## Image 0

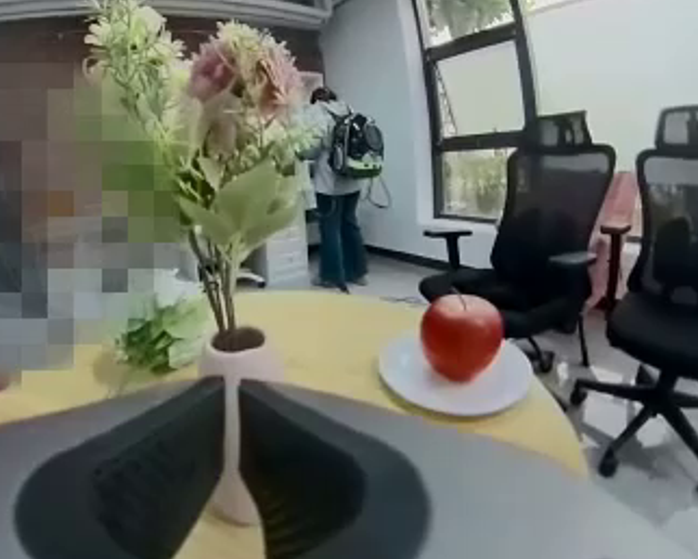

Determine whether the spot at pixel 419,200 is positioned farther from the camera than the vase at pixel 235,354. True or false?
True.
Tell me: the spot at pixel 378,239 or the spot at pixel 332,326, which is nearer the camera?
The spot at pixel 332,326.
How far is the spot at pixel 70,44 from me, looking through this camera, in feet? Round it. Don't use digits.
Five feet.
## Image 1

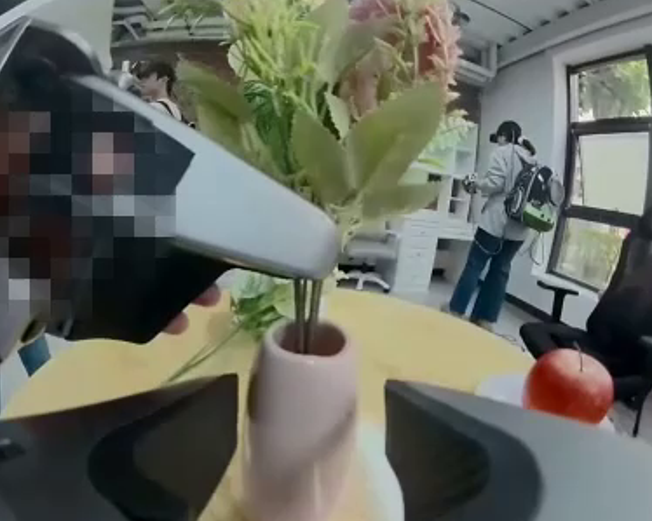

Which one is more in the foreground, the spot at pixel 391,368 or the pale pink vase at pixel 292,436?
The pale pink vase at pixel 292,436.
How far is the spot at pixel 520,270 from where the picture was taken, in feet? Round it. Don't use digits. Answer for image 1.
Eight feet.
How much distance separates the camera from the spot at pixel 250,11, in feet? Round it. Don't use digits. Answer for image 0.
Eight feet.
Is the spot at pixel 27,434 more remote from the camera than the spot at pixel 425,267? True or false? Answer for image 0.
False.
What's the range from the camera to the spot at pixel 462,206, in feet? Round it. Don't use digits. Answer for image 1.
Nine feet.
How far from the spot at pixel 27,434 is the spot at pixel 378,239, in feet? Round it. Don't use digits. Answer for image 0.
Eleven feet.
